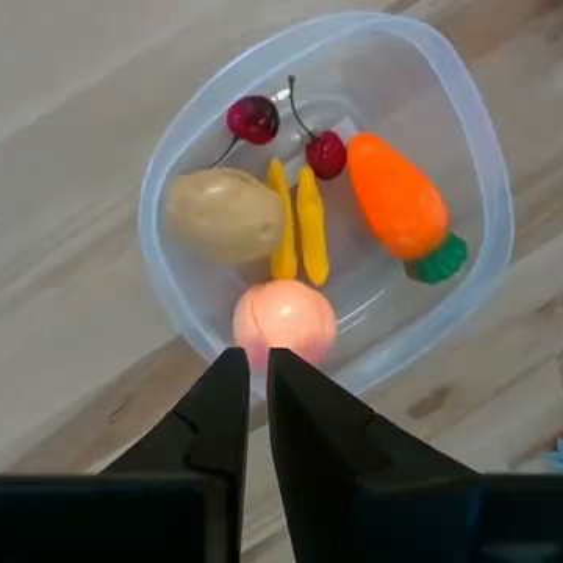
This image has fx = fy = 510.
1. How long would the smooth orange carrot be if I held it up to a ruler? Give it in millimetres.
about 69 mm
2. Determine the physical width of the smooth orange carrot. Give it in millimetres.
about 35 mm
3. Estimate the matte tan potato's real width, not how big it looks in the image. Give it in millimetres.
about 57 mm
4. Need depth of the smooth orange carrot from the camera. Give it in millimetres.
about 249 mm
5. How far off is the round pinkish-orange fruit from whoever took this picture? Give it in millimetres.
about 257 mm
